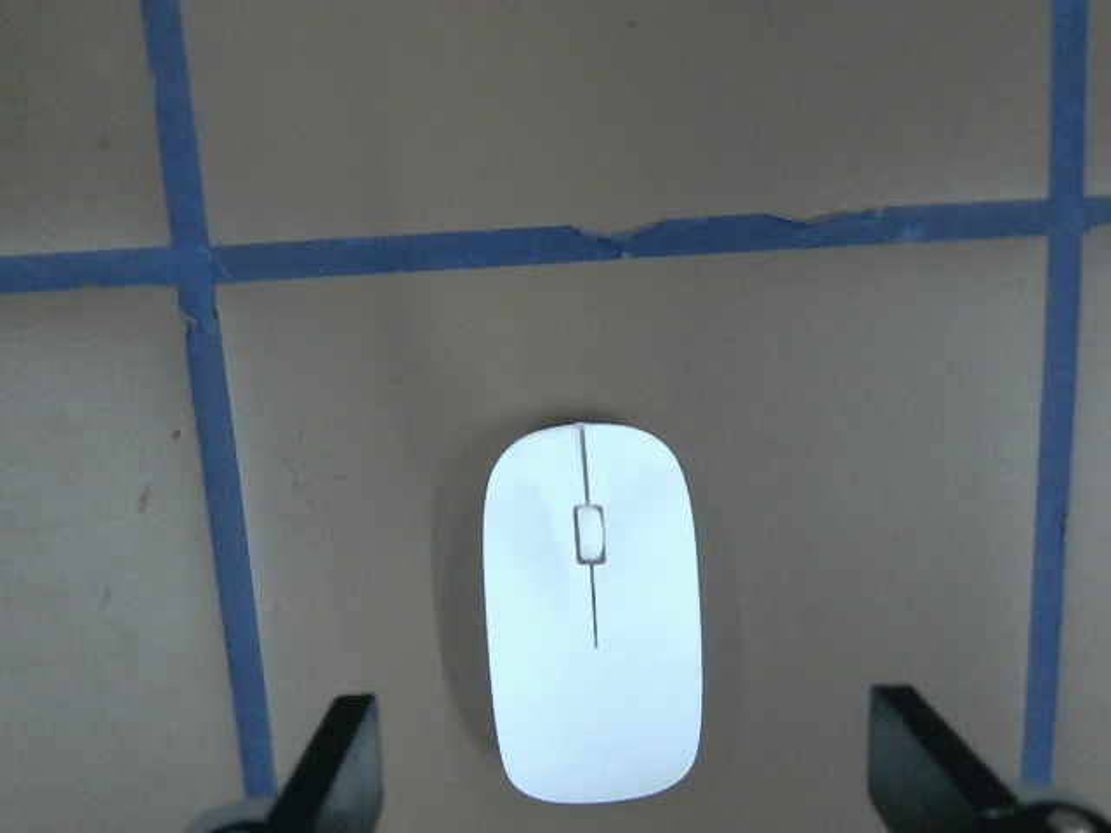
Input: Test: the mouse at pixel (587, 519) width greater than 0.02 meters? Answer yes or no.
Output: yes
